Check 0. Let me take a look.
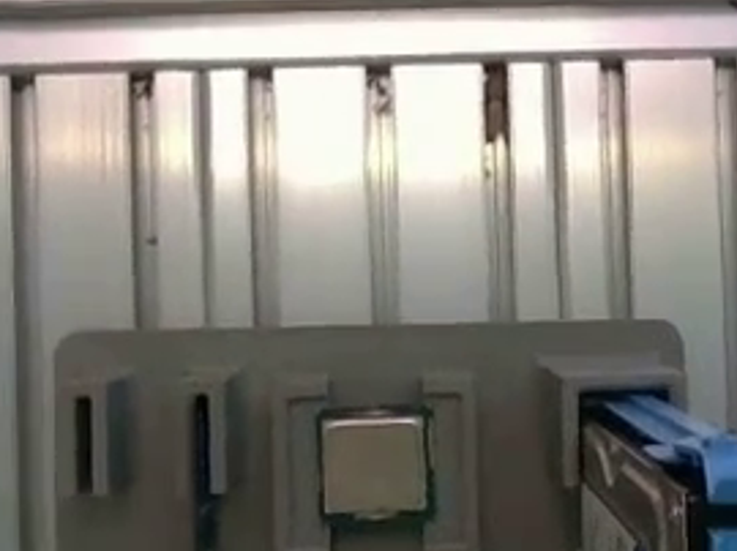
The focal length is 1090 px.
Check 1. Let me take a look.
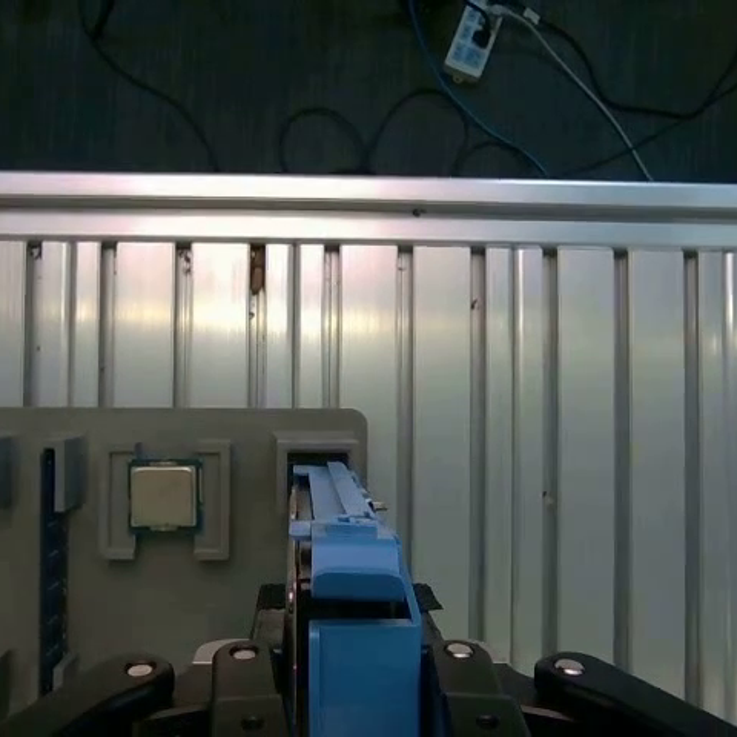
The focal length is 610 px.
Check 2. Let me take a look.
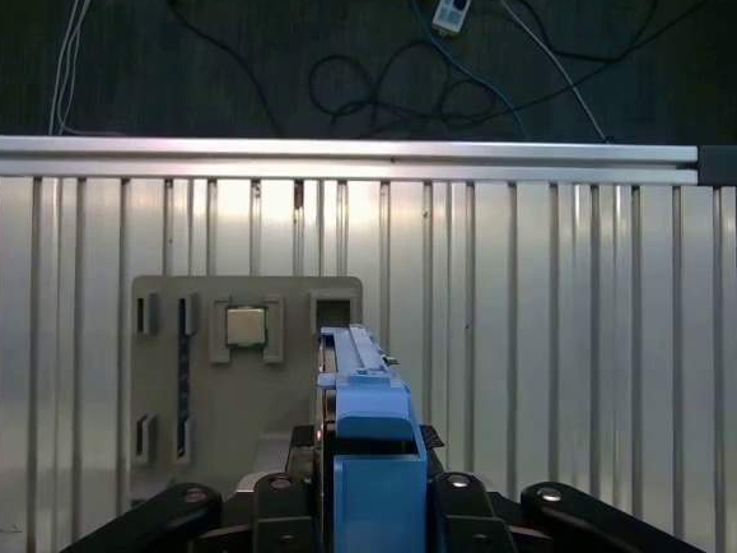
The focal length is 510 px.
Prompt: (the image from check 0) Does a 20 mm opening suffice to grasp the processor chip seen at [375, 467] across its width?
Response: no

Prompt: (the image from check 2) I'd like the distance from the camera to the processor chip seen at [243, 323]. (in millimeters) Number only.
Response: 441

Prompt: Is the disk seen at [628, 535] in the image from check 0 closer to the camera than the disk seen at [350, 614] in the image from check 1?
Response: no

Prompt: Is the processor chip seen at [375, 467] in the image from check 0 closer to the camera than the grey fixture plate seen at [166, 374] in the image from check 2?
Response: yes

